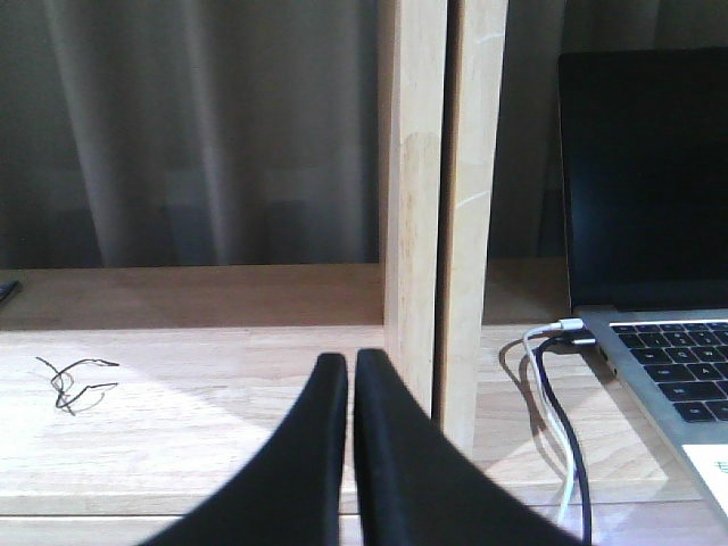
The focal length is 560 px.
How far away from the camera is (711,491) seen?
291 mm

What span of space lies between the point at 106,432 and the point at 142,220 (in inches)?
13.14

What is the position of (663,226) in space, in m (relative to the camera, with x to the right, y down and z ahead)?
(0.258, -0.019, 0.469)

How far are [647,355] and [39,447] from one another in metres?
0.41

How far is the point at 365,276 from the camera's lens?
55.5cm

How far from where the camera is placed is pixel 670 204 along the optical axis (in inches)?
18.46

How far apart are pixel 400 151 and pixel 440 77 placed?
3.4 centimetres

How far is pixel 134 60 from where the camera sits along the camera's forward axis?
57.9 cm

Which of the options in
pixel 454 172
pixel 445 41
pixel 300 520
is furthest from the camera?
pixel 454 172

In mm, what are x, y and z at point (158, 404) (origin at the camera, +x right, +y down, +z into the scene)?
(-129, 104, 383)

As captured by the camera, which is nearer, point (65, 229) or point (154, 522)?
point (154, 522)

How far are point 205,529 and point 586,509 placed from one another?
306 mm

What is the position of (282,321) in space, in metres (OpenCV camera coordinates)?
(-0.057, 0.061, 0.480)

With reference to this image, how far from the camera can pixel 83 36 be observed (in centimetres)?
55.5

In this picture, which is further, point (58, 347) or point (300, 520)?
point (58, 347)

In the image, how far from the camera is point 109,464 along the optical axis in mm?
333

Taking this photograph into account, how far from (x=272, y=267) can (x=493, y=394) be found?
27.5cm

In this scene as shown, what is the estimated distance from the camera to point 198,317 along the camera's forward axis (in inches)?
19.24

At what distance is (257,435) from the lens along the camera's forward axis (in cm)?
35.3

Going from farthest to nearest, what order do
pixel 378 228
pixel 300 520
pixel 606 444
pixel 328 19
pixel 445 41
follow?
pixel 378 228, pixel 328 19, pixel 606 444, pixel 445 41, pixel 300 520

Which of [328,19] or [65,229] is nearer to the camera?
[328,19]

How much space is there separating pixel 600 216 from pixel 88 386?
0.42 metres

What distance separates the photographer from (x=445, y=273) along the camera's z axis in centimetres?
27.0
